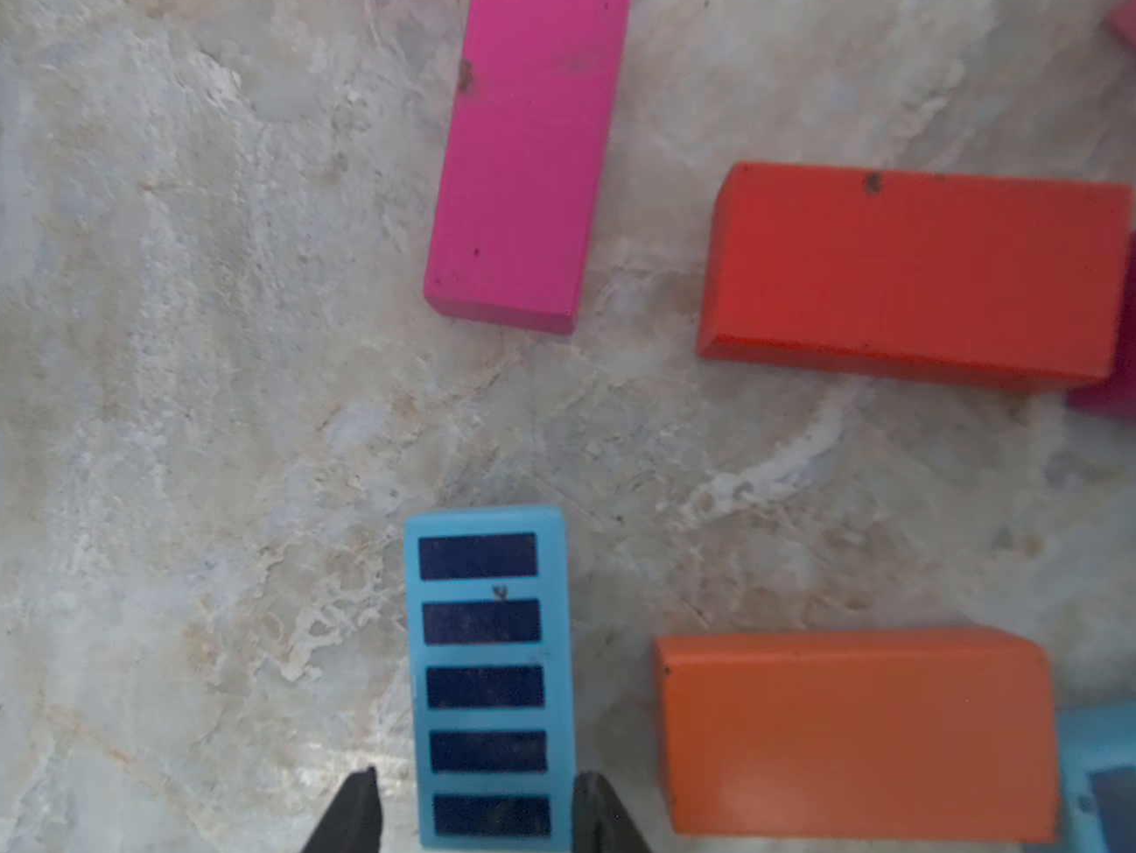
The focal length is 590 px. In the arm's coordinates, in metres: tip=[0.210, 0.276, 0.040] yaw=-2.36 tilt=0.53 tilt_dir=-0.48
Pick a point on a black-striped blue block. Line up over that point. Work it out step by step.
Black-striped blue block: at (486, 674)
Where the gripper would land: (498, 782)
Offset right in the picture ≈ -0.003 m
Offset up in the picture ≈ 0.017 m
Picture right, in the arm's axes = (cos(yaw), sin(yaw)) = (cos(-2.36), sin(-2.36)) = (-0.710, -0.704)
Picture up, in the arm's axes = (-sin(yaw), cos(yaw)) = (0.704, -0.710)
Move = offset right × picture right + offset up × picture up = -0.003 × (-0.710, -0.704) + 0.017 × (0.704, -0.710) = (0.014, -0.010) m
New position = tip + move = (0.210, 0.276) + (0.014, -0.010) = (0.224, 0.266) m
Distance to move = √(0.014² + (-0.010)²) = 0.017 m
Lined up already (within 0.02 m)? 0.017 < 0.02, so yes
